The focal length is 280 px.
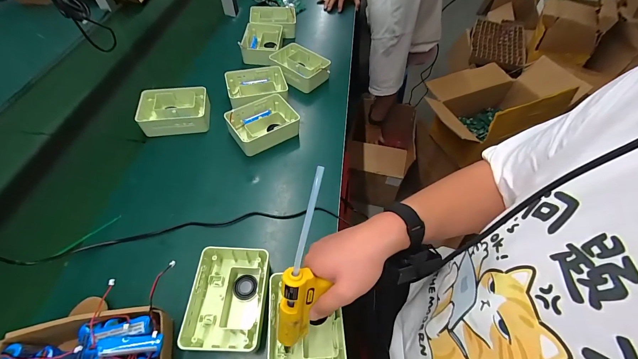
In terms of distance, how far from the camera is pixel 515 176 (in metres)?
0.364

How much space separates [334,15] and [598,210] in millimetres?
1030

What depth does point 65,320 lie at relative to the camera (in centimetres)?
35.9

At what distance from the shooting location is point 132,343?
339mm

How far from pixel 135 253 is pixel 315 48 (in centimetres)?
75.7

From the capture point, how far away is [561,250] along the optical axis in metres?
0.226

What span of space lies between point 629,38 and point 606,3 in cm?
18.9

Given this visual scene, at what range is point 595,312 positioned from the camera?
0.194 meters

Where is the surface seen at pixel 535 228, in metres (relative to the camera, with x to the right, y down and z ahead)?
(0.193, 0.044, 0.254)

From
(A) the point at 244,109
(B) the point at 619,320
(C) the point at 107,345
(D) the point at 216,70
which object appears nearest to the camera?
(B) the point at 619,320

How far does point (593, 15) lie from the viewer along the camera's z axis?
132.6cm

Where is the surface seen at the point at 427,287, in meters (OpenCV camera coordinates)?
(0.163, 0.162, 0.427)

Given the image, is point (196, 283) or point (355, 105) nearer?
point (196, 283)

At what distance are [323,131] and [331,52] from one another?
1.135ft

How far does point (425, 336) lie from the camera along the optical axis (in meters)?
0.371

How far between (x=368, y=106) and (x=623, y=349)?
1.209 meters

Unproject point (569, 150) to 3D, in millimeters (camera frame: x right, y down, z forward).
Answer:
(240, -28, 271)

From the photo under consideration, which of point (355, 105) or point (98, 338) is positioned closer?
point (98, 338)

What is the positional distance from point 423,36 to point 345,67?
42.0 cm

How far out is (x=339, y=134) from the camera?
72.6cm

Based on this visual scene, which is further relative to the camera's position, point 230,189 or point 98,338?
point 230,189

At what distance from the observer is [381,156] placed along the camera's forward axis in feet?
4.109

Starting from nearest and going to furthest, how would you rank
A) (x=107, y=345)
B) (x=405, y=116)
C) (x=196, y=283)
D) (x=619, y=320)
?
1. (x=619, y=320)
2. (x=107, y=345)
3. (x=196, y=283)
4. (x=405, y=116)
